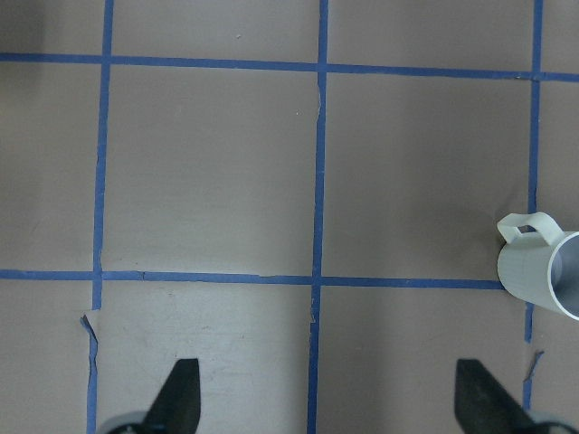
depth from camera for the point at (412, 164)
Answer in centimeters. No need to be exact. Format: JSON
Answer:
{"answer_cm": 47}
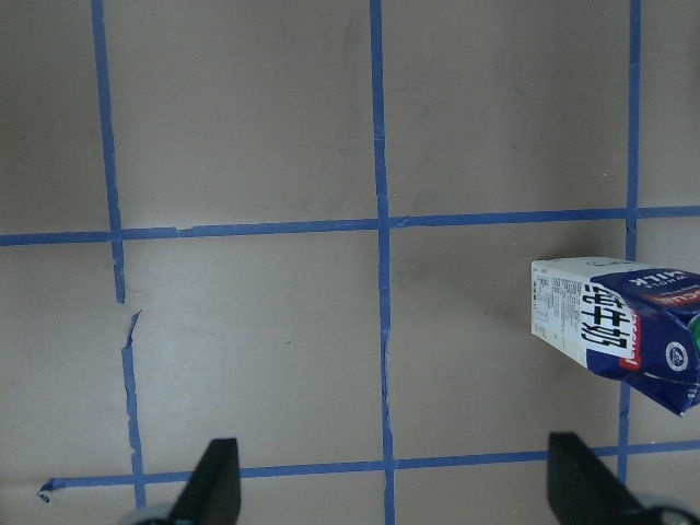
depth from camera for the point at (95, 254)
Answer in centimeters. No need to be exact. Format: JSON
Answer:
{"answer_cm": 47}
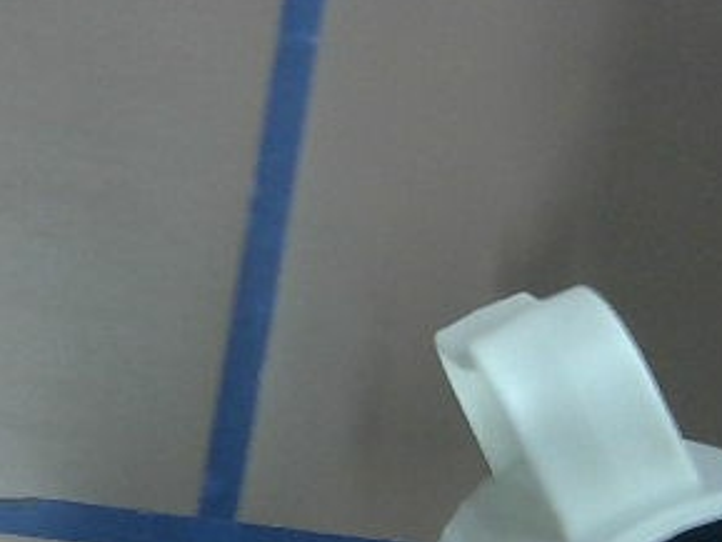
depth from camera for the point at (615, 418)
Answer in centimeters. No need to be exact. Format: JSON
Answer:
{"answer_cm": 15}
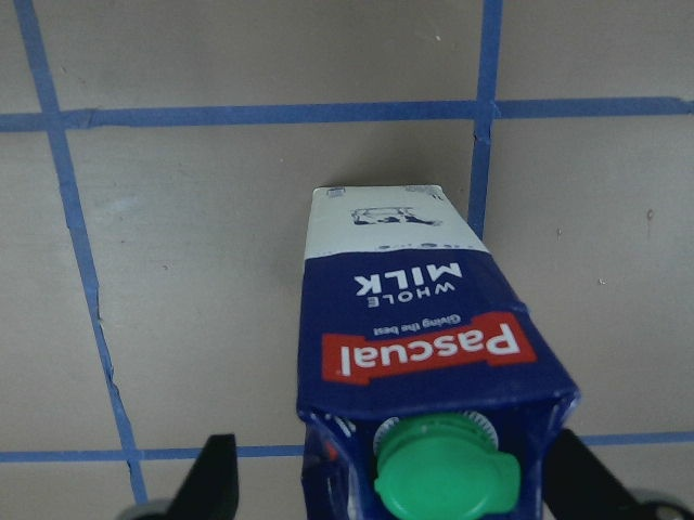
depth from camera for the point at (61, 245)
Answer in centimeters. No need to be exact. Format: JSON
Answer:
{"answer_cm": 31}
